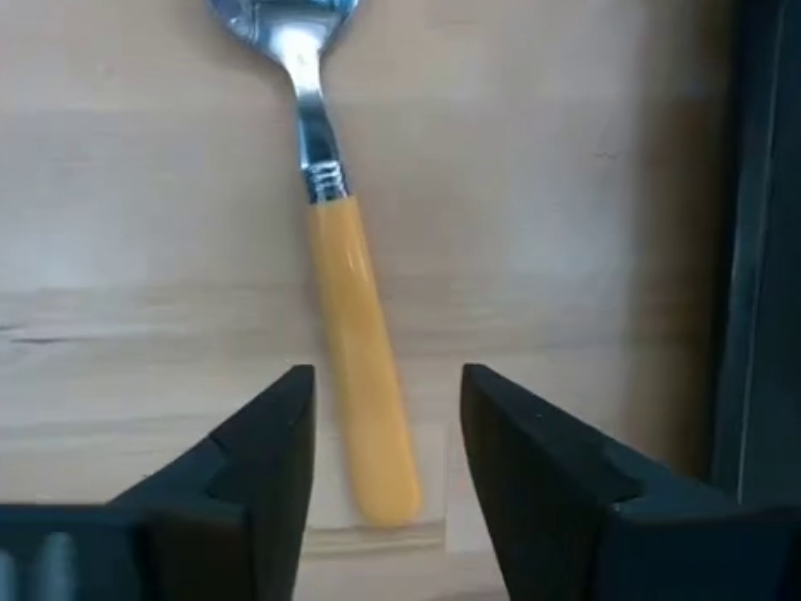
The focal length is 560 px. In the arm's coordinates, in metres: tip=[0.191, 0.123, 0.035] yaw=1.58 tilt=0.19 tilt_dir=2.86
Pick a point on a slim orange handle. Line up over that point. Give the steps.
Slim orange handle: at (365, 370)
Where the gripper would land: (372, 335)
Error right in the picture ≈ -0.002 m
Error up in the picture ≈ -0.010 m
Picture right, in the arm's axes = (cos(yaw), sin(yaw)) = (cos(1.58), sin(1.58)) = (-0.009, 1.000)
Picture up, in the arm's axes = (-sin(yaw), cos(yaw)) = (-1.000, -0.009)
Move = error right × picture right + error up × picture up = -0.002 × (-0.009, 1.000) + (-0.010) × (-1.000, -0.009) = (0.010, -0.002) m
Target = tip + move = (0.191, 0.123) + (0.010, -0.002) = (0.201, 0.121) m
Length of the move = √(0.010² + (-0.002)²) = 0.010 m
Lined up to begin with (within 0.02 m)? 0.010 < 0.02, so yes
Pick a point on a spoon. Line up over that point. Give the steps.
Spoon: at (283, 14)
Where the gripper would land: (372, 335)
Error right in the picture ≈ -0.022 m
Error up in the picture ≈ 0.083 m
Picture right, in the arm's axes = (cos(yaw), sin(yaw)) = (cos(1.58), sin(1.58)) = (-0.009, 1.000)
Picture up, in the arm's axes = (-sin(yaw), cos(yaw)) = (-1.000, -0.009)
Move = error right × picture right + error up × picture up = -0.022 × (-0.009, 1.000) + 0.083 × (-1.000, -0.009) = (-0.083, -0.023) m
Target = tip + move = (0.191, 0.123) + (-0.083, -0.023) = (0.108, 0.100) m
Length of the move = √((-0.083)² + (-0.023)²) = 0.086 m
Lined up to begin with (within 0.02 m)? 0.086 ≥ 0.02, so no
